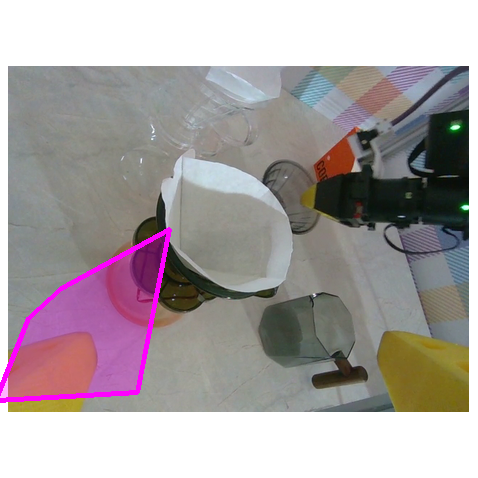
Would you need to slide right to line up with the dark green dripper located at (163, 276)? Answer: No.
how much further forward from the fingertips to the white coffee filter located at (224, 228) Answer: Estimated 151 mm.
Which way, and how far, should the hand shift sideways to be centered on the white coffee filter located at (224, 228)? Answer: I'd say 9 mm to the left.
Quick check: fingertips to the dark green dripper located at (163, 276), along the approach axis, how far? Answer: 138 mm ahead.
